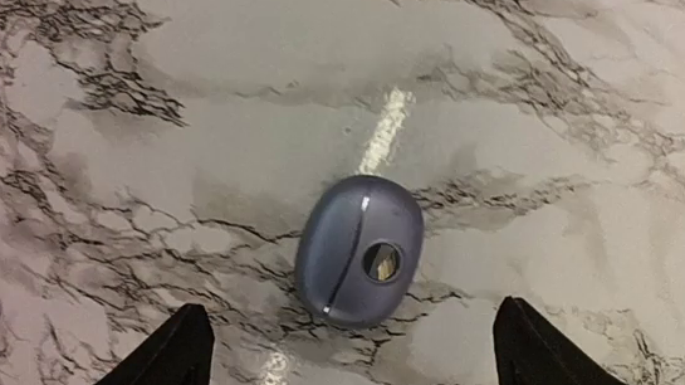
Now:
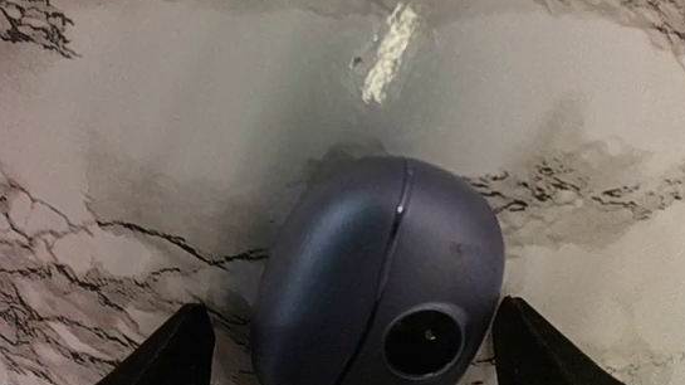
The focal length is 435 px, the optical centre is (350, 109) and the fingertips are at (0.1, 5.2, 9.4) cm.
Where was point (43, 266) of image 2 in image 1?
[155, 251]
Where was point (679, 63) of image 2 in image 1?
[542, 121]
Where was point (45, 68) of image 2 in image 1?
[164, 132]
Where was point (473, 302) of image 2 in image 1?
[405, 241]
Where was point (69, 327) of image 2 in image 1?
[169, 291]
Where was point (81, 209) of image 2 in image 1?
[187, 213]
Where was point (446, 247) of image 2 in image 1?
[390, 211]
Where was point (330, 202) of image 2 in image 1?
[336, 193]
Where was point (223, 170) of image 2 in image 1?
[276, 188]
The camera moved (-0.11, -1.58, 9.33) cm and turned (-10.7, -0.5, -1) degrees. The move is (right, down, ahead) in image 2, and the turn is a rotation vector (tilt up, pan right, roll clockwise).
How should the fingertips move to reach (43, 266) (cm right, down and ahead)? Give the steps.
In image 1: (155, 251)
Lens distortion: too large to triangulate
Depth ≈ 9.9 cm
Right of the camera ≈ -8.9 cm
Down from the camera ≈ 4.6 cm
Offset = (right, down, depth) - fingertips = (-8.9, 4.6, 9.9) - (0.1, 5.2, 9.4) = (-9.0, -0.6, 0.5) cm
If I closed now, would that point be between the fingertips? no
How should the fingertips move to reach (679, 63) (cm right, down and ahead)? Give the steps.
In image 1: (542, 121)
Lens distortion: too large to triangulate
Depth ≈ 10.2 cm
Right of the camera ≈ 9.7 cm
Down from the camera ≈ -1.3 cm
Offset = (right, down, depth) - fingertips = (9.7, -1.3, 10.2) - (0.1, 5.2, 9.4) = (9.6, -6.5, 0.8) cm
If I closed now, would that point be between the fingertips? no
